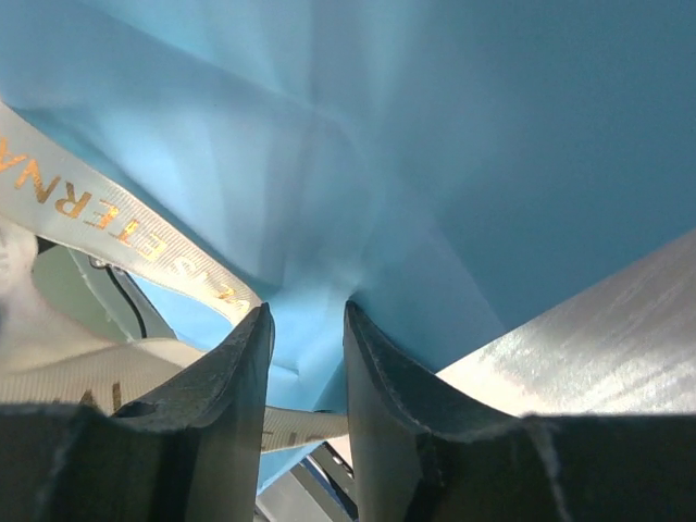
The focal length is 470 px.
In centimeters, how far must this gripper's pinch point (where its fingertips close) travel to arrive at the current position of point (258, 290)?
1.7

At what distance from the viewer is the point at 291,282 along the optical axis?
0.467ft

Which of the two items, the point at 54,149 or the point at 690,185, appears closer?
the point at 690,185

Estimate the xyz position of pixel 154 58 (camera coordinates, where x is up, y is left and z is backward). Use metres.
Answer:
(0.046, 0.044, -0.103)

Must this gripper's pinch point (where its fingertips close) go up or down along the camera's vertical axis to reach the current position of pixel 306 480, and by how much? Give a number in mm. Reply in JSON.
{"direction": "down", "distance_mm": 157}

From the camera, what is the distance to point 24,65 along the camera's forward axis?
4.34 inches

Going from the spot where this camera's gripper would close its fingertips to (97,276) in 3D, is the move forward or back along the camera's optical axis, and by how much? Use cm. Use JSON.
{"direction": "forward", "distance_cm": 41.5}

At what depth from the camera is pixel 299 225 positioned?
0.411 ft

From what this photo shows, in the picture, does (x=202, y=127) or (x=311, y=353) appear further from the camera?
(x=311, y=353)

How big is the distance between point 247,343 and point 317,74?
0.060m

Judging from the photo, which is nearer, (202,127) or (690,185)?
(690,185)

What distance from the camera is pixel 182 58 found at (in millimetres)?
102

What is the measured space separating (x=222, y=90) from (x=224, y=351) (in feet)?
0.193

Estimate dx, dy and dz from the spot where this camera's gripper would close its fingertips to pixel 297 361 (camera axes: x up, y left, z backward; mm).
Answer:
(-20, 5, -21)

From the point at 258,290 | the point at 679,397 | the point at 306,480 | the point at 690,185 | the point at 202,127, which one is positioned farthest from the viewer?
the point at 306,480

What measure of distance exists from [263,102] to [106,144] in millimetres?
50

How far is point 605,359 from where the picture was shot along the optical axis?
0.101m

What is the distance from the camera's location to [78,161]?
4.65 inches

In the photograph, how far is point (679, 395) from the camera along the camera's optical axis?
9.3 centimetres

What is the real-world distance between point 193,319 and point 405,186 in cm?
13.4

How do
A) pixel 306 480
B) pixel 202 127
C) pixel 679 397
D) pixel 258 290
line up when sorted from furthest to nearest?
pixel 306 480
pixel 258 290
pixel 202 127
pixel 679 397

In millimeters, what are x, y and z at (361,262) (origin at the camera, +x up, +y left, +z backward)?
(0, -3, -125)

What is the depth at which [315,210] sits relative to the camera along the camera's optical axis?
0.120 m

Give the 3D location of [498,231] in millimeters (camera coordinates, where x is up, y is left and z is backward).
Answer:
(6, -30, -98)

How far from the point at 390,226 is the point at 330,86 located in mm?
35

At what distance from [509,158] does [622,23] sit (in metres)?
0.026

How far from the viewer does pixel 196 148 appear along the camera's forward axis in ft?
0.387
